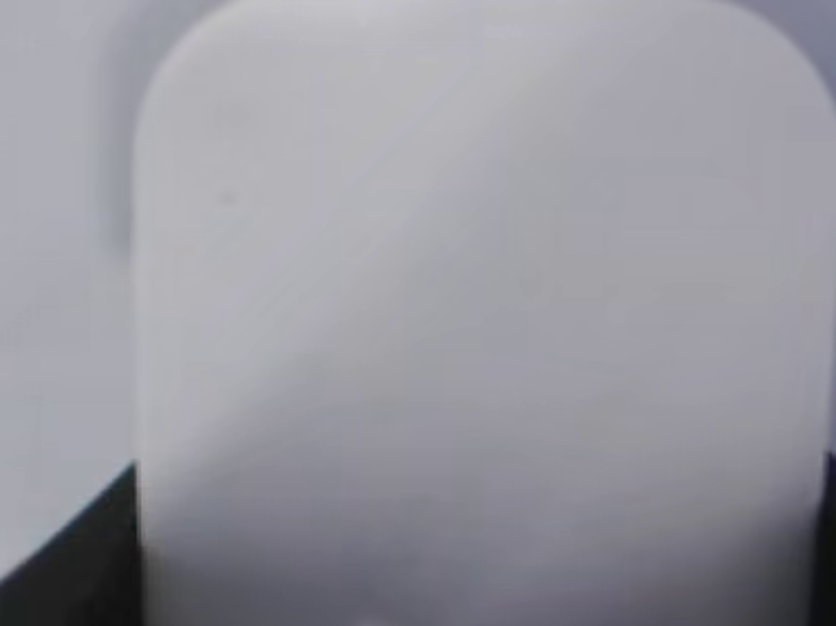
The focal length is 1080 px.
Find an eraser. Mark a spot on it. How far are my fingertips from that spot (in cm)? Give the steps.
Where the fingertips would meet: pixel (477, 503), depth ≈ 12.1 cm
Eraser: pixel (484, 428), depth ≈ 9.5 cm
Forward = object depth - fingertip depth = 9.5 - 12.1 = -2.6 cm
Right of the fingertips ≈ 0.1 cm
Down from the fingertips ≈ -1.2 cm
Distance = √(forward² + right² + down²) = √((-2.6)² + 0.1² + (-1.2)²) = 2.9 cm
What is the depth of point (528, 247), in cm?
9.3
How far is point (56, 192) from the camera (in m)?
0.127
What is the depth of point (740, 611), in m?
0.099
